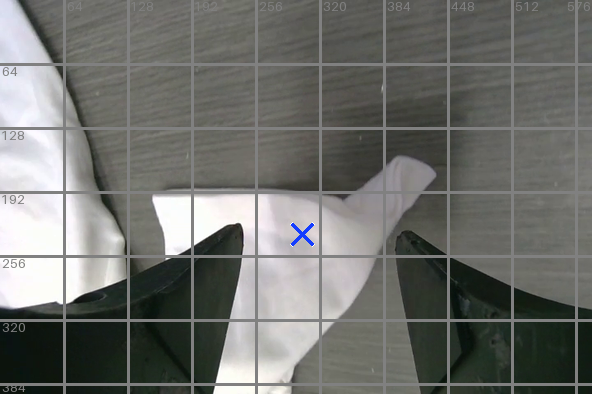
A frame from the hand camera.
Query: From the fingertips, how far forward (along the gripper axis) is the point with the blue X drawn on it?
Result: 1.7 cm.
